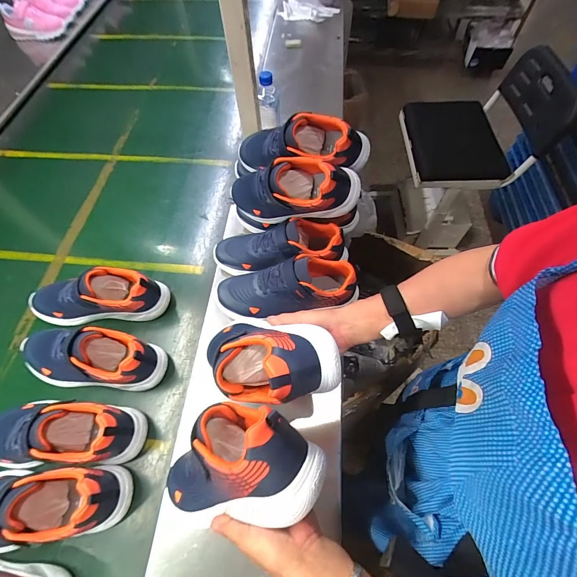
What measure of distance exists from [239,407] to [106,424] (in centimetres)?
22.4

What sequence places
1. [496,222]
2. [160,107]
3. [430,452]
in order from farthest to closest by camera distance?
[496,222] > [160,107] > [430,452]

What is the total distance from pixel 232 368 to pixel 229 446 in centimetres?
8.9

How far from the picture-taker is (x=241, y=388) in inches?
15.57

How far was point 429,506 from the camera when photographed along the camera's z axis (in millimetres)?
384

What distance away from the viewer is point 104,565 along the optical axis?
455 mm

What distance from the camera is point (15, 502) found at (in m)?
0.401

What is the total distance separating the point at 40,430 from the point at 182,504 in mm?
231

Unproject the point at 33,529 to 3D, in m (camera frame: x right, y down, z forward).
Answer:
(-0.341, 0.322, 0.415)

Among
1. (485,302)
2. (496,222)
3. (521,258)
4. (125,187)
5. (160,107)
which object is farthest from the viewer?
(496,222)

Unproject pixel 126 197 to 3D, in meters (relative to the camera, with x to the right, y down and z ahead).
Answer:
(-0.396, -0.221, 0.760)

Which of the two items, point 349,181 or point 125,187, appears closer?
point 349,181

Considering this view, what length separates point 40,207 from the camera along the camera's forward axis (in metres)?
1.003

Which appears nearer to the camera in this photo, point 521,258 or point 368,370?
point 521,258

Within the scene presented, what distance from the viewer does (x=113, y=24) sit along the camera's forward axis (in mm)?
1297

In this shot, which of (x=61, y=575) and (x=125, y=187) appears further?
(x=125, y=187)

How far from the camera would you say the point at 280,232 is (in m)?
0.576

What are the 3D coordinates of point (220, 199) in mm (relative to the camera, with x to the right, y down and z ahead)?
(-171, -225, 783)

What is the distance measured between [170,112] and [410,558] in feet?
3.513

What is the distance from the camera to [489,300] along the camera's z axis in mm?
362

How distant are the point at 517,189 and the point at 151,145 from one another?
1.361 metres

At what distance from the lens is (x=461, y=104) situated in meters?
1.101

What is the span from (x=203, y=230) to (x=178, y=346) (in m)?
0.281
